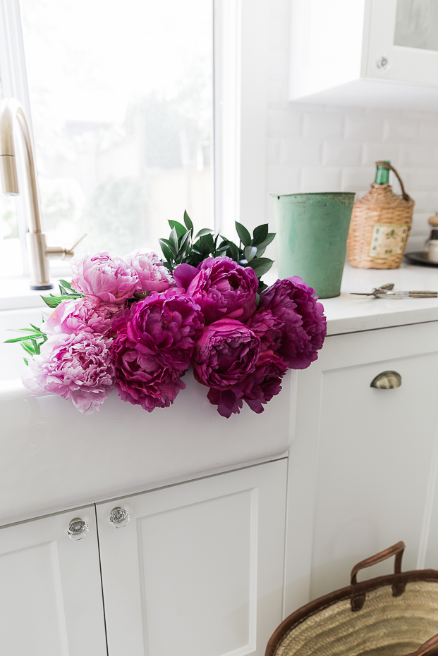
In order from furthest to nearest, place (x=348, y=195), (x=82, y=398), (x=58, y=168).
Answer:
(x=58, y=168) → (x=348, y=195) → (x=82, y=398)

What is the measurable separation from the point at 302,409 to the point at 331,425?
0.32 feet

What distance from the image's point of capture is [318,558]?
102 centimetres

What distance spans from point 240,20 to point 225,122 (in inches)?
10.0

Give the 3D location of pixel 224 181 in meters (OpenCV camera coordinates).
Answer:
(0.02, -0.45, 1.43)

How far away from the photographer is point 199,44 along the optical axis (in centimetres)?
137

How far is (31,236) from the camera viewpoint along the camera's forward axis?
1107 millimetres

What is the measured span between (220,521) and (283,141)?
109 cm

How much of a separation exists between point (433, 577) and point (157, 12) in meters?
1.62

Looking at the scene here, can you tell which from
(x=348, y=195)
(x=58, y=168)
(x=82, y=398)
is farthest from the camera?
(x=58, y=168)

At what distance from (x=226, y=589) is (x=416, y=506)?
1.75 ft

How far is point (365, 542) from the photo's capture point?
1.08 meters

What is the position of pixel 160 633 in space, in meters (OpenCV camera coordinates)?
(-0.11, 0.57, 0.85)

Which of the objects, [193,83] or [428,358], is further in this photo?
[193,83]

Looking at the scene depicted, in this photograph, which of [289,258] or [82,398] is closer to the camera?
[82,398]

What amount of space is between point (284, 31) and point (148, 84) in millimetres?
413

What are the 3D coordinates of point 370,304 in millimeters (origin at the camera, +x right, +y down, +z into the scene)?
(329, -51, 1010)

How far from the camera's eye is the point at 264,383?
0.69 m

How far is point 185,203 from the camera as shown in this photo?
1.44 metres

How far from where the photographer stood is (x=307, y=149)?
1448mm

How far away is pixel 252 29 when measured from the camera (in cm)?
129
